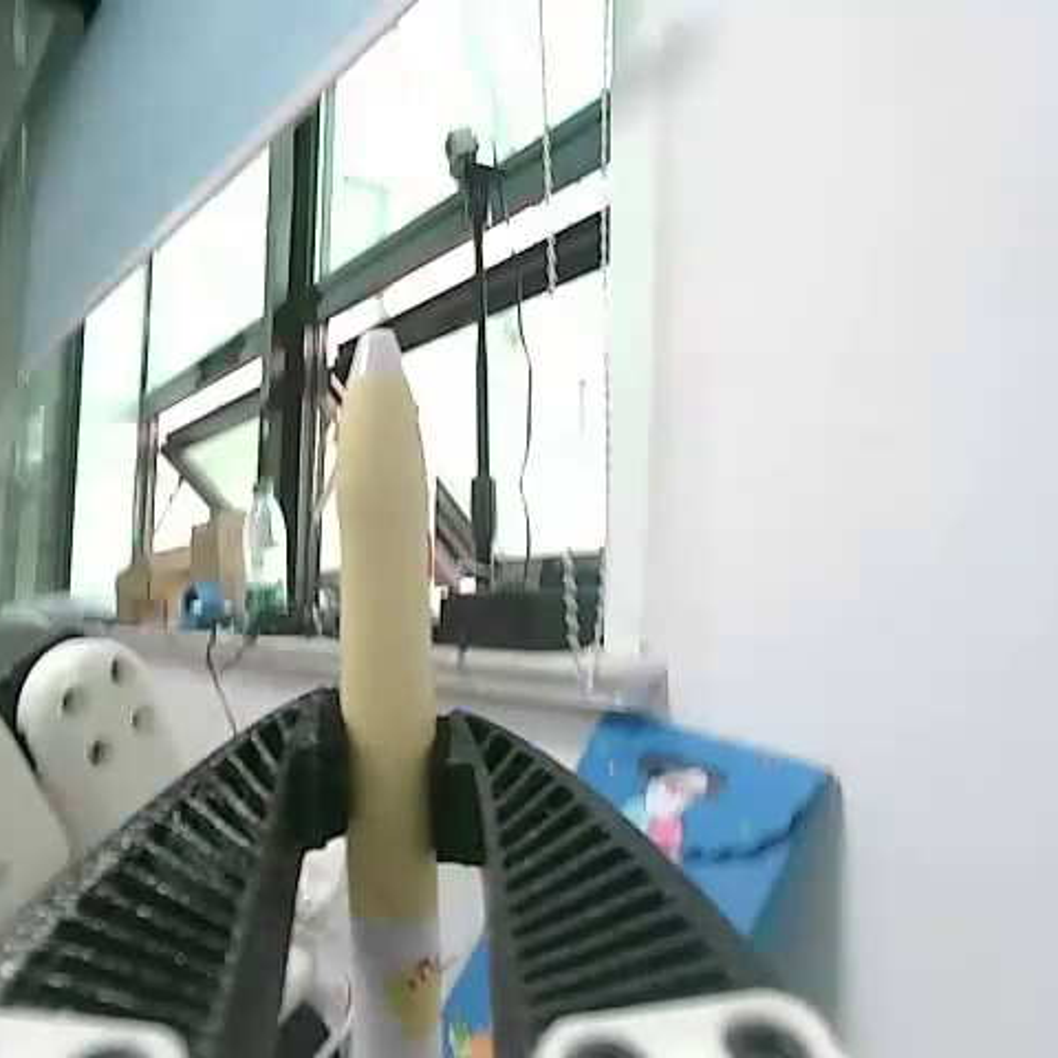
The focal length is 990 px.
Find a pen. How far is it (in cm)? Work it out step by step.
Position in the image: (386, 664)
Edge pixels: (340, 695), (432, 692)
Size in pixels = sqrt((432 - 340)^2 + (695 - 692)^2) = 92 px
Physical size: about 1.2 cm
Distance = focal length * physical size / size in pixels = 990 * 1.2 / 92 = 12.9 cm
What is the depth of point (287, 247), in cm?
147.1
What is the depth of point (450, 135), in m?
1.088
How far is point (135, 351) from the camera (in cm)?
213.0
